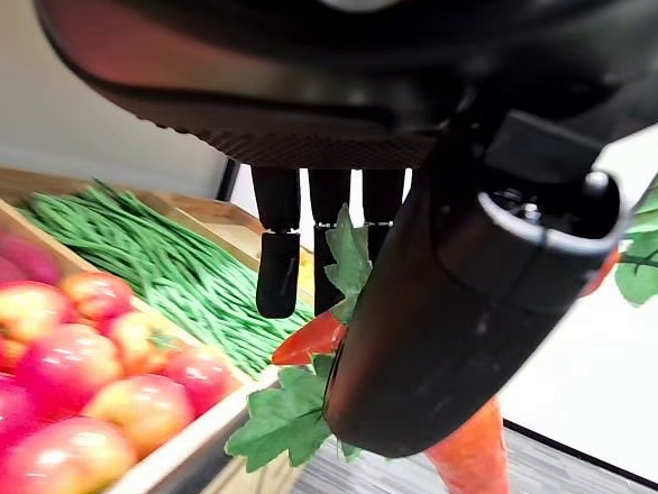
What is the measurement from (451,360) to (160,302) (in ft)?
1.549

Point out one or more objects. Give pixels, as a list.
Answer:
- carrots (473,468)

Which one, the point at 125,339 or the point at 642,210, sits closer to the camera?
the point at 642,210

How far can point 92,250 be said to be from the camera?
48.9 centimetres

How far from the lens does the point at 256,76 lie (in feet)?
0.164

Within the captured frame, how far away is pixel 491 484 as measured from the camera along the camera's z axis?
15.5cm

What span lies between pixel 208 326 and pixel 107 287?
0.426 ft

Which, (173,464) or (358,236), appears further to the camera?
(173,464)

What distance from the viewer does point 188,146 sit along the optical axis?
3.531 feet

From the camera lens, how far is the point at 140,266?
50.0 centimetres

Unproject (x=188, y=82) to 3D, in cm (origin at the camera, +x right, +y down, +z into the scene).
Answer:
(-2.0, -2.4, 5.3)

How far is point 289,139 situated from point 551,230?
5.8 centimetres

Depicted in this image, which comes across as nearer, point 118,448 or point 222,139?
point 222,139

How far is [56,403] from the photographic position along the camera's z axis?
0.846ft

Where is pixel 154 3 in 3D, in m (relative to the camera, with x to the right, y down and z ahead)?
(-0.022, -0.031, 0.046)

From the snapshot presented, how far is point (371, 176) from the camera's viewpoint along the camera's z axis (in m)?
0.142

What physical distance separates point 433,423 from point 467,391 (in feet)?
0.045

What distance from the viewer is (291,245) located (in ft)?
0.544
